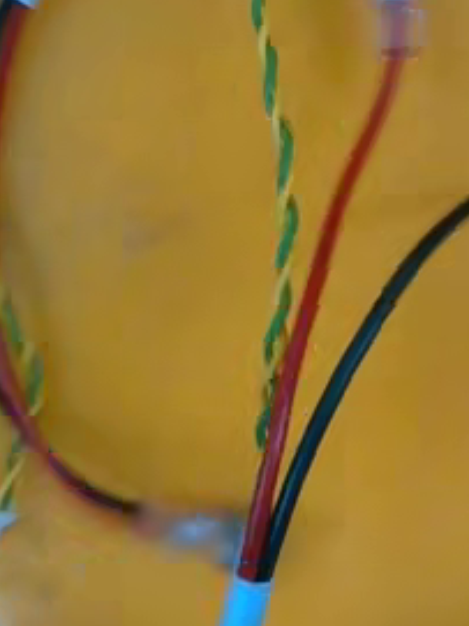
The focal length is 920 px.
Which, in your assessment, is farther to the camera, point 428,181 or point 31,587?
point 31,587

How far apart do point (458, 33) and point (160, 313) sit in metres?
0.055

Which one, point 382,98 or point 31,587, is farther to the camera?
point 31,587

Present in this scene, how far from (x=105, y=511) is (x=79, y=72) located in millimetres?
66

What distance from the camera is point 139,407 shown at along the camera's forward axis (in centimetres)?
13.7

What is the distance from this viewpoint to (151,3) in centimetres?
12.1

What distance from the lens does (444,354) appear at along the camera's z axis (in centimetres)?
13.2

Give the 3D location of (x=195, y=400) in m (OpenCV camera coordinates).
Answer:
(-0.006, 0.013, 0.136)

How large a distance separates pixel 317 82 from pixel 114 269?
38mm

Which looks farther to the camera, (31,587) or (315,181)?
(31,587)

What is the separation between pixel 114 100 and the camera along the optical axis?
12.5 cm

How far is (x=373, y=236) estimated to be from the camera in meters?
0.128

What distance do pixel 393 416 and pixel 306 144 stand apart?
1.66 inches

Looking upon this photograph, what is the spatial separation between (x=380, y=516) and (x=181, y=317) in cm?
4.4

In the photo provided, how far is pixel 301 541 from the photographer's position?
0.142 meters

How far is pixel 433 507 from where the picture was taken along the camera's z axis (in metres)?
0.139

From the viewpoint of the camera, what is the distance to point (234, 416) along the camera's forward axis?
137 mm

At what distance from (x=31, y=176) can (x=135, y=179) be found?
15 mm

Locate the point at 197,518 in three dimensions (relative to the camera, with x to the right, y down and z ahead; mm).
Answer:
(-6, 31, 139)

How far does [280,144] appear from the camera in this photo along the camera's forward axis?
12.5cm

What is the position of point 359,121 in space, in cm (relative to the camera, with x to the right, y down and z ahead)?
(1.7, -2.6, 12.4)
